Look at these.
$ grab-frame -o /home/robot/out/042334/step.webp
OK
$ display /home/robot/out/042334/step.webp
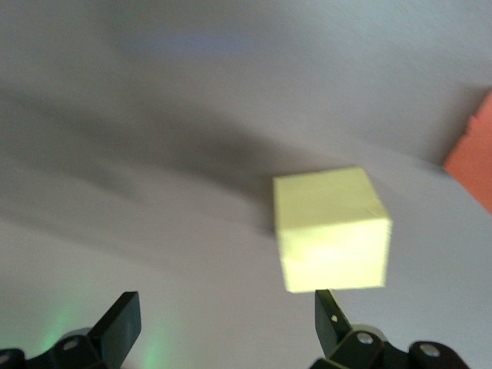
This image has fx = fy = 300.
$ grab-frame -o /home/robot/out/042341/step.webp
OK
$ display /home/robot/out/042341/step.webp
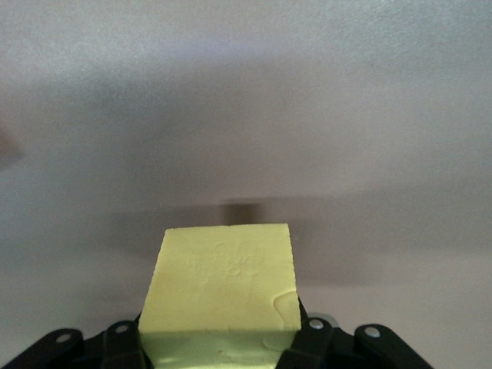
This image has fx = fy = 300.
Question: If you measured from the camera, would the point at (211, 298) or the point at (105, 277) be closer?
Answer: the point at (211, 298)

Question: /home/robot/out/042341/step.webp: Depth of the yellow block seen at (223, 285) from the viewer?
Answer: 0.122 m

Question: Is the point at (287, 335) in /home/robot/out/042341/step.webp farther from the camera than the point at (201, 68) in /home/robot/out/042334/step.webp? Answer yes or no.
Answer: no

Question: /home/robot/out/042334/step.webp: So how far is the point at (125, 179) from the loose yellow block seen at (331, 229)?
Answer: 0.154 m

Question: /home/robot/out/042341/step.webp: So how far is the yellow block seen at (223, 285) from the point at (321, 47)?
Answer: 0.122 m

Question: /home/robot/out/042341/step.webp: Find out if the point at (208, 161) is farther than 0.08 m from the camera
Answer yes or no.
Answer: yes

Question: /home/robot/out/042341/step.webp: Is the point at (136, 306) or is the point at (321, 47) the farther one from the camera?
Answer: the point at (136, 306)

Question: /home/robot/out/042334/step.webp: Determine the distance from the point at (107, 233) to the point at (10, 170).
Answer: 0.088 m

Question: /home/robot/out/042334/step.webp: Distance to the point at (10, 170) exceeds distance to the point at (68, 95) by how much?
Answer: 0.035 m

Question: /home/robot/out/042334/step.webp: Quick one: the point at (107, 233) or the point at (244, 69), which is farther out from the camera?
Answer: the point at (107, 233)

